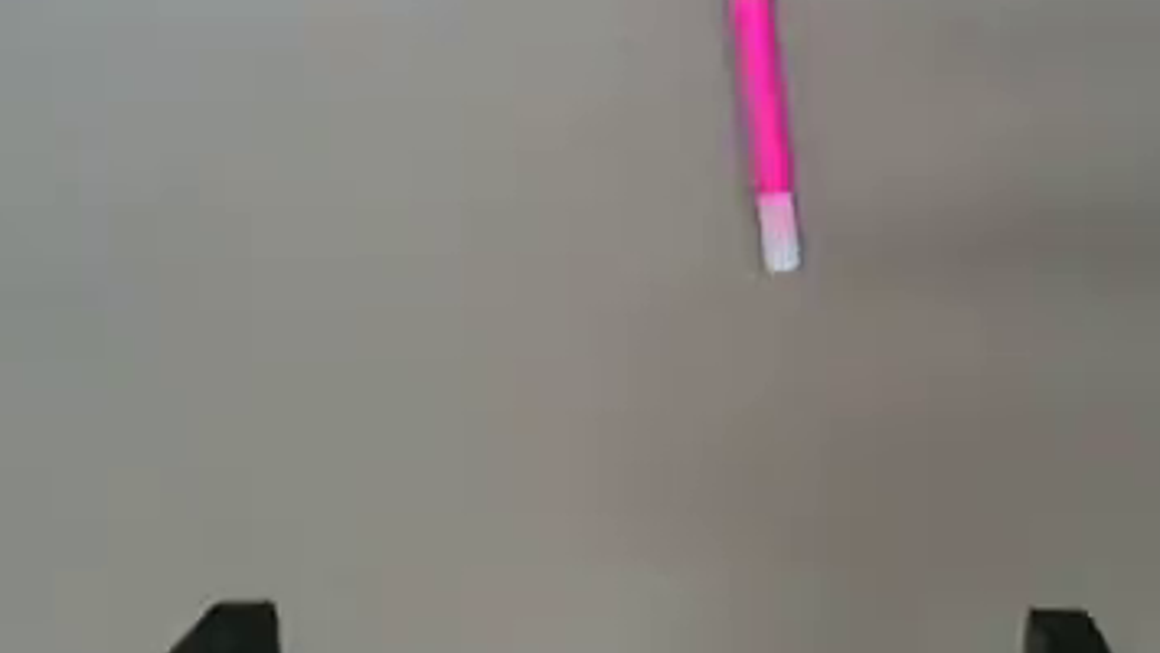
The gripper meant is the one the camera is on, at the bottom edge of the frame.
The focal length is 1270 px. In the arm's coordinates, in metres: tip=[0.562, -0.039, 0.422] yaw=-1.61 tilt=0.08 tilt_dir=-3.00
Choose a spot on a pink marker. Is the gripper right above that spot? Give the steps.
Pink marker: at (762, 86)
Spot straight below the gripper: (711, 135)
Gap right in the picture ≈ 0.022 m
Gap up in the picture ≈ 0.023 m
Picture right, in the arm's axes = (cos(yaw), sin(yaw)) = (cos(-1.61), sin(-1.61)) = (-0.039, -0.999)
Picture up, in the arm's axes = (-sin(yaw), cos(yaw)) = (0.999, -0.039)
Move = gap right × picture right + gap up × picture up = 0.022 × (-0.039, -0.999) + 0.023 × (0.999, -0.039) = (0.022, -0.023) m
Target = tip + move = (0.562, -0.039) + (0.022, -0.023) = (0.584, -0.062) m
Length of the move = √(0.022² + (-0.023)²) = 0.032 m
Lined up (within 0.02 m)? 0.032 ≥ 0.02, so no
